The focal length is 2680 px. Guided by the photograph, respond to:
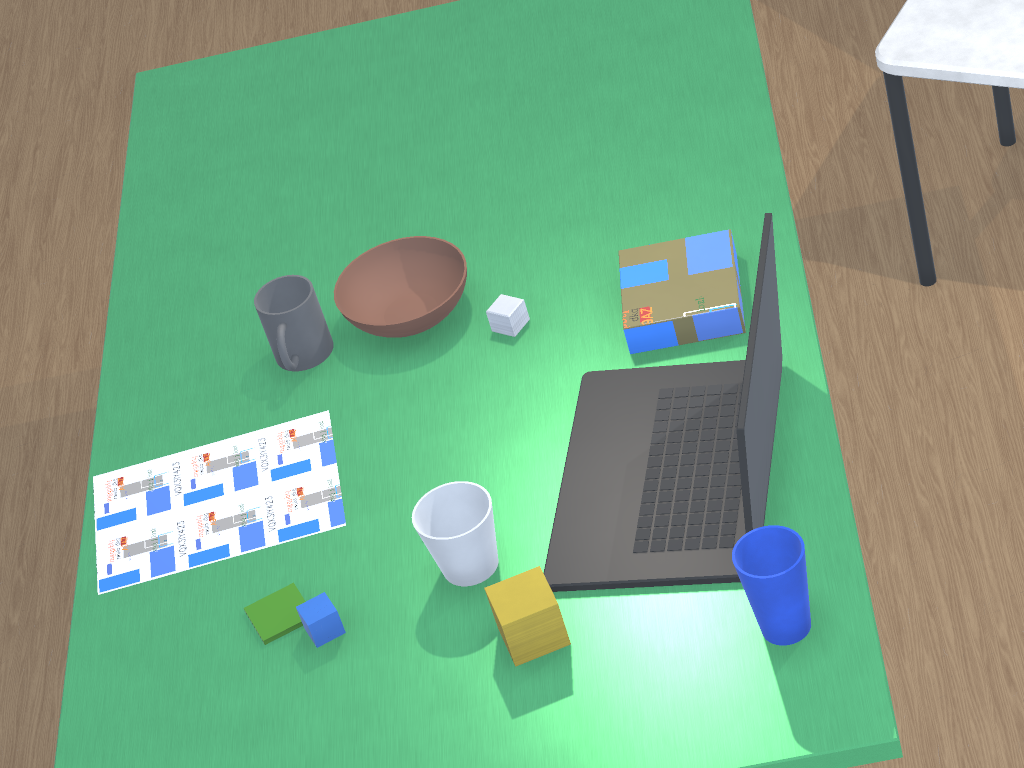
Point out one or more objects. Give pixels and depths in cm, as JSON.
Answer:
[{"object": "tile", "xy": [276, 613], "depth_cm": 298.0}]

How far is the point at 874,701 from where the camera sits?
269.1 cm

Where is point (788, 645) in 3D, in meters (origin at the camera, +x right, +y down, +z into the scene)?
(0.286, 0.270, 2.775)

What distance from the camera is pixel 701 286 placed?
10.428 ft

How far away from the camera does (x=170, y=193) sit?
3.660 m

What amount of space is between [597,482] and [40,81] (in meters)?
2.855

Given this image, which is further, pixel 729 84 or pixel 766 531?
pixel 729 84

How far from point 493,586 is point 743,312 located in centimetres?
54.1

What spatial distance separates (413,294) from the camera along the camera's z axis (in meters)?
3.359

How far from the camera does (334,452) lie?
10.409 ft

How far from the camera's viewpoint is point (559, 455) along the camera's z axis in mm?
3076

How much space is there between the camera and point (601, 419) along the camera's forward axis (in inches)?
121.56

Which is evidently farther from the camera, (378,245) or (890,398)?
(890,398)

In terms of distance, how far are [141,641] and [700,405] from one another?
2.250 ft

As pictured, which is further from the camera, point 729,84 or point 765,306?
point 729,84

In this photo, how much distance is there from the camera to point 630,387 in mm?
3118

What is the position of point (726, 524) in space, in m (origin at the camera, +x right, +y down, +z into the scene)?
(0.233, 0.152, 2.910)

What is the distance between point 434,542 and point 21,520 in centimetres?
177.4
